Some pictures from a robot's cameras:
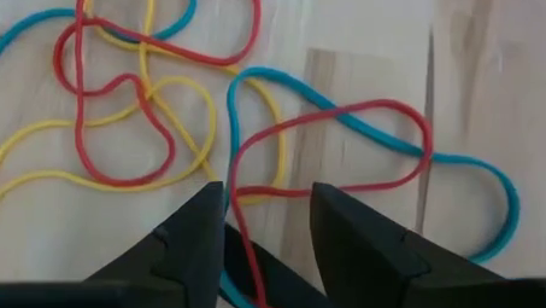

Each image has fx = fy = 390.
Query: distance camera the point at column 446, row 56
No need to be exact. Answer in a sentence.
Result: From the lens, the point at column 446, row 56 is about 15 centimetres away.
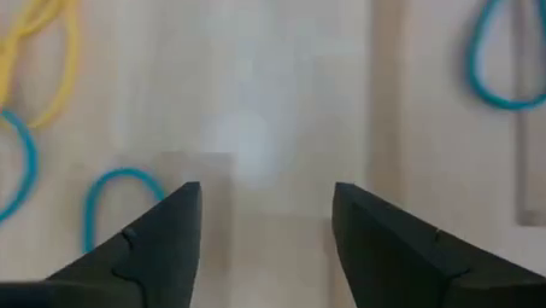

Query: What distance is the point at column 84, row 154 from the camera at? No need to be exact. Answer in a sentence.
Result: The point at column 84, row 154 lies at roughly 13 centimetres from the camera.
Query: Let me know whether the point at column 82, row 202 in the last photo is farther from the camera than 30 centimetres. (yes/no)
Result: No
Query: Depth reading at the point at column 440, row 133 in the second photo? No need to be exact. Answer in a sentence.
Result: The distance from the camera to the point at column 440, row 133 in the second photo is 13 centimetres.
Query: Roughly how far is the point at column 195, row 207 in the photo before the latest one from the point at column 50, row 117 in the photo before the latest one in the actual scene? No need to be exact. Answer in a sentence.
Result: Going straight from the point at column 195, row 207 in the photo before the latest one to the point at column 50, row 117 in the photo before the latest one covers 9 centimetres.
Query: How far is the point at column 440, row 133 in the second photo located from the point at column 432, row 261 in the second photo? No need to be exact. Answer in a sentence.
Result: The point at column 432, row 261 in the second photo lies at a distance from the point at column 440, row 133 in the second photo of about 7 centimetres.
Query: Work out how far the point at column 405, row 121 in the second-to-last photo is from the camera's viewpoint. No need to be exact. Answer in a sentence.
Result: The point at column 405, row 121 in the second-to-last photo lies at roughly 14 centimetres from the camera.
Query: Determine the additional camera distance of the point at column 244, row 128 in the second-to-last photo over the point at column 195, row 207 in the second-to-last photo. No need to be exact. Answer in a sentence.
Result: The additional distance from the camera to the point at column 244, row 128 in the second-to-last photo, beyond the point at column 195, row 207 in the second-to-last photo, is 5 centimetres.
